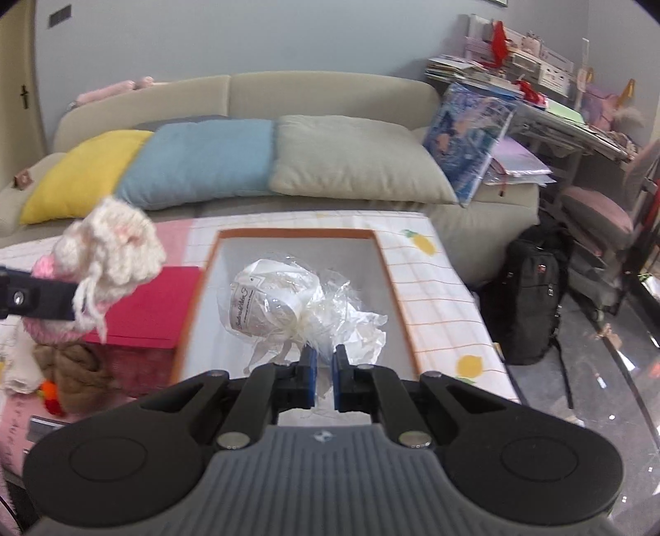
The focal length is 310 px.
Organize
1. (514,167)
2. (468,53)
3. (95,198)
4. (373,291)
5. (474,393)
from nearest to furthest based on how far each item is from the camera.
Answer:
(474,393)
(373,291)
(95,198)
(514,167)
(468,53)

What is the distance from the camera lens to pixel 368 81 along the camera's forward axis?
1.152m

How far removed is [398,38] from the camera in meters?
1.135

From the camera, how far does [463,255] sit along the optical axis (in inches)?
32.47

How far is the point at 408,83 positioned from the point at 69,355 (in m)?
1.505

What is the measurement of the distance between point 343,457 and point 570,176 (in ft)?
7.262

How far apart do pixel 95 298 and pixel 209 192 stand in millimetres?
603

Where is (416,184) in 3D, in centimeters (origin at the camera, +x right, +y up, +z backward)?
(20.8, 21.7, -67.3)

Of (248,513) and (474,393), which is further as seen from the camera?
(474,393)

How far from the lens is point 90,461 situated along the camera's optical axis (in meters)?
0.040

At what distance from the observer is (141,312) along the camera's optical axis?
0.272 metres

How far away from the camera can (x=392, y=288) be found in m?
0.325

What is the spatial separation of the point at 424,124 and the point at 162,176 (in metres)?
1.139

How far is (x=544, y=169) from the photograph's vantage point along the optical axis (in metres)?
0.762

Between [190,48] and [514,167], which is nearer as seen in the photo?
[514,167]

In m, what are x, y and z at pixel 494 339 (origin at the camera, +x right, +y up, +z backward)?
(0.497, -0.179, -0.810)

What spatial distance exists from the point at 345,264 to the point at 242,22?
133.7 centimetres

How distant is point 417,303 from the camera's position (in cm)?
46.7

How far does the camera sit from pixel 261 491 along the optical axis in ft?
0.137

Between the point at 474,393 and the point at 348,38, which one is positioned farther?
the point at 348,38

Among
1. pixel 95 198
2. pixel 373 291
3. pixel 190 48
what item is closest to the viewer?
pixel 373 291

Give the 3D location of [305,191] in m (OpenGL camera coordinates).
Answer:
(-0.046, 0.189, -0.655)

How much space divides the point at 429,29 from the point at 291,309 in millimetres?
1666
